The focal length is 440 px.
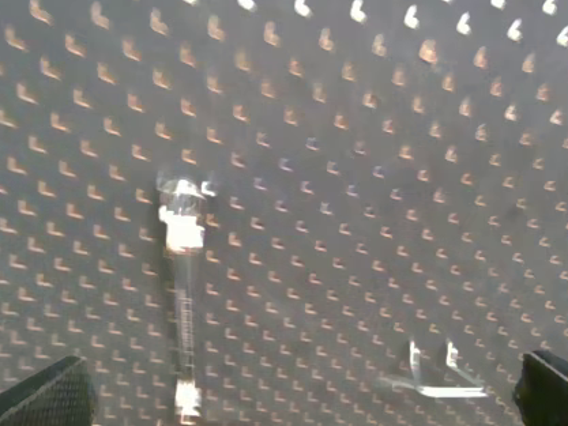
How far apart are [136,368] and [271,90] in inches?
8.74

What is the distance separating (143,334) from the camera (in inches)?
11.80

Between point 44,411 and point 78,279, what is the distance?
20.7 cm

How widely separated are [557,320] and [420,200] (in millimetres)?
154

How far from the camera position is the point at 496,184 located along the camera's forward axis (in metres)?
0.248

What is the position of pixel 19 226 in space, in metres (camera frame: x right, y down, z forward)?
(-0.150, 0.008, 0.253)

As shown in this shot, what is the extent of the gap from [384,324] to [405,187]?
107mm

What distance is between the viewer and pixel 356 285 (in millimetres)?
282

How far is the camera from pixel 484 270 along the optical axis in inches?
11.01

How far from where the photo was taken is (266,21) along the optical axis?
20.1cm

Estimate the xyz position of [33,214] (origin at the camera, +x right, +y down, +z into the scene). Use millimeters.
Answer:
(-140, 1, 250)

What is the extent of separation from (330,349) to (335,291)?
0.176 ft

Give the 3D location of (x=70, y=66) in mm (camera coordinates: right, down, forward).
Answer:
(-100, -69, 209)

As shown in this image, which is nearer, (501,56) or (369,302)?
(501,56)

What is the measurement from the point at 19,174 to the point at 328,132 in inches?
6.50

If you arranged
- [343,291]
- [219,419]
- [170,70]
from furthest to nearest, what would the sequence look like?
1. [219,419]
2. [343,291]
3. [170,70]

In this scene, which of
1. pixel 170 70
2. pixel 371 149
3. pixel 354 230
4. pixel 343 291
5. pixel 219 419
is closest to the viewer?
pixel 170 70

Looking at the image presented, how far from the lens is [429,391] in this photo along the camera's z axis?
34.1cm

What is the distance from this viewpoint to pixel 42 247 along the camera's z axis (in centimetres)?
26.1

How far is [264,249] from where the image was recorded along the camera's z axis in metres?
0.266

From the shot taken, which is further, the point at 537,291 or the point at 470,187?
the point at 537,291

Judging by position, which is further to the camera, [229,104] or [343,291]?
[343,291]

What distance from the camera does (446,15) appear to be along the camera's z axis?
20.2 cm
